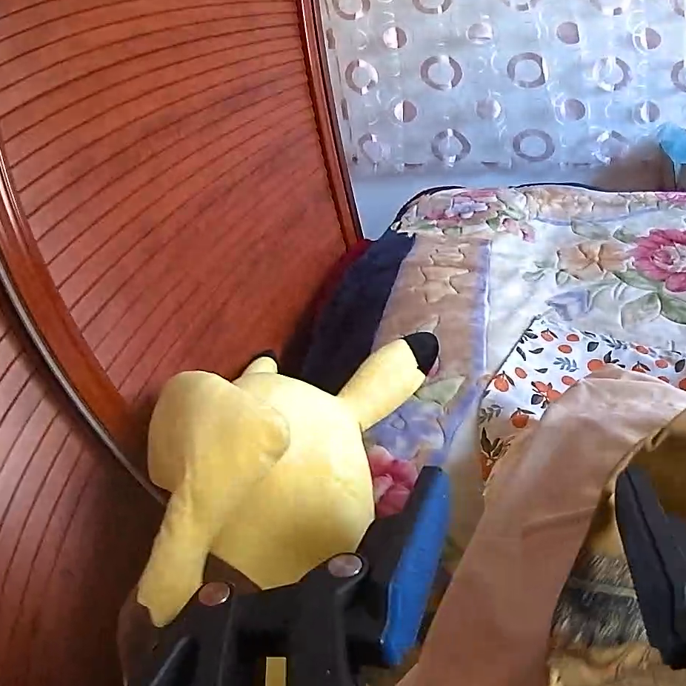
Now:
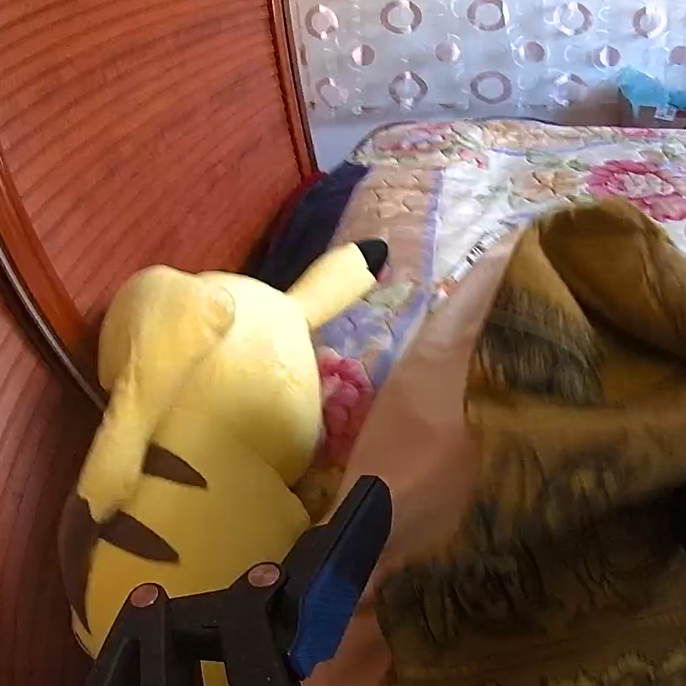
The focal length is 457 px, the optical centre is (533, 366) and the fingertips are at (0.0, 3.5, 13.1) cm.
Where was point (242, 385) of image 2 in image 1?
[297, 501]
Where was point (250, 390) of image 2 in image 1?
[305, 505]
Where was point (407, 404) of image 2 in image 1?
[480, 602]
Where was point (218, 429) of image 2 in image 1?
[275, 543]
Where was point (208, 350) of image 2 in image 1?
[264, 472]
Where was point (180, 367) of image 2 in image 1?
[236, 489]
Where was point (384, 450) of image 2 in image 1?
[459, 644]
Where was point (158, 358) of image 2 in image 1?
[213, 481]
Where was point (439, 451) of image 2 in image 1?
[515, 663]
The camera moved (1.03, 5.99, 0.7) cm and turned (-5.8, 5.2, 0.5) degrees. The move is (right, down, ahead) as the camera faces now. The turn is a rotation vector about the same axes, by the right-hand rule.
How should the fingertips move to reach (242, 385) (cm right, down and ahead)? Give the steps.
Same point in image 1: (297, 501)
Lens distortion: too large to triangulate
Depth by eye ≈ 28.7 cm
Right of the camera ≈ -21.4 cm
Down from the camera ≈ 1.4 cm
From the fingertips = (right, down, depth) - fingertips = (-21.4, 1.4, 28.7) - (0.0, 3.5, 13.1) = (-21.4, -2.1, 15.6) cm
Between the fingers? no
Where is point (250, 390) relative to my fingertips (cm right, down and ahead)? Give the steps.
Same point in image 1: (305, 505)
Lens distortion: too large to triangulate
Depth by eye ≈ 29.3 cm
Right of the camera ≈ -21.1 cm
Down from the camera ≈ 1.8 cm
From the fingertips = (right, down, depth) - fingertips = (-21.1, 1.8, 29.3) - (0.0, 3.5, 13.1) = (-21.1, -1.7, 16.2) cm
Between the fingers? no
